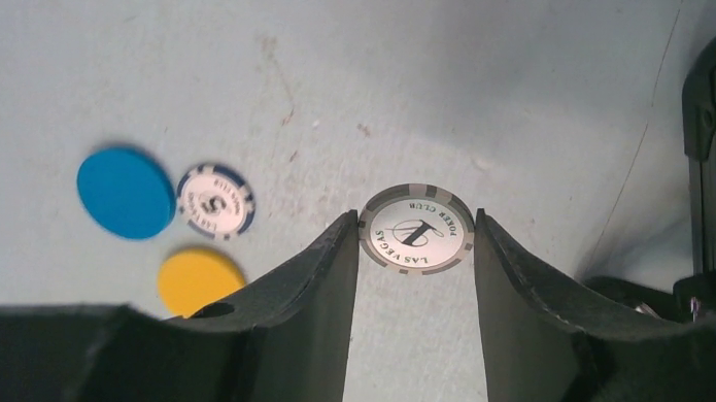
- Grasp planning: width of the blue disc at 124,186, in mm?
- About 49 millimetres
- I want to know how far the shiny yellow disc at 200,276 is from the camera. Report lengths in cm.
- About 23.7 centimetres
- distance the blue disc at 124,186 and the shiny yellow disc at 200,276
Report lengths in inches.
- About 2.4 inches
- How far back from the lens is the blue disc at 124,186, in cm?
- About 22.3 centimetres
